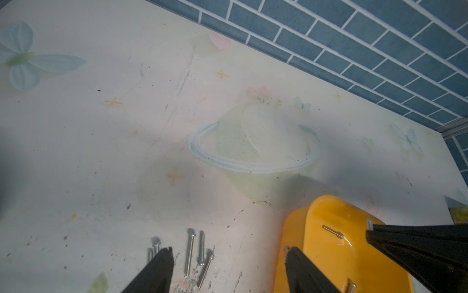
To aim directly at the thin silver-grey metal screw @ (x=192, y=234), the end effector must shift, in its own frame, down.
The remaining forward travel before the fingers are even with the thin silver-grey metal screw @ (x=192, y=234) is 7.9 cm.
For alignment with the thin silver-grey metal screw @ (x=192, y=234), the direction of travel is left.
